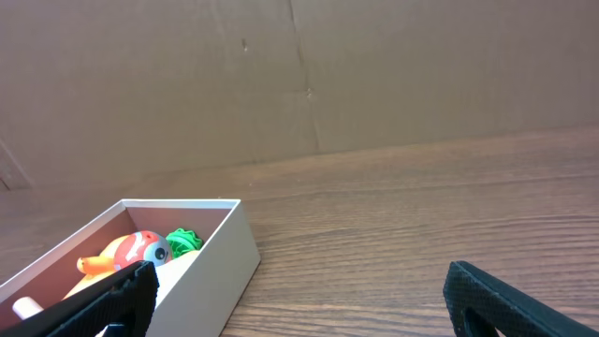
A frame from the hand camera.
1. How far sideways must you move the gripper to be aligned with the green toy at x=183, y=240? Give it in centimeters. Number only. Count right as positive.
-14.0
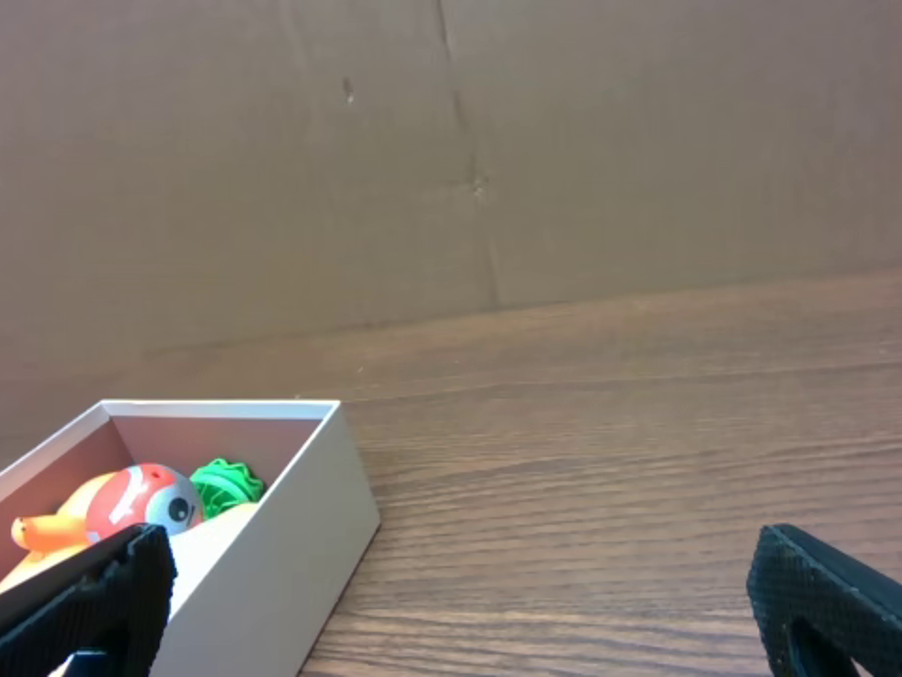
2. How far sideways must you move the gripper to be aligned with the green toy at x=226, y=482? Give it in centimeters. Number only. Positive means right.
-14.0
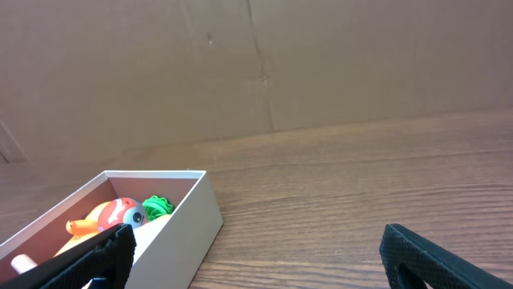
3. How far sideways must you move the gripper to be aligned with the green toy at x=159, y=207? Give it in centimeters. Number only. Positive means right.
-13.8
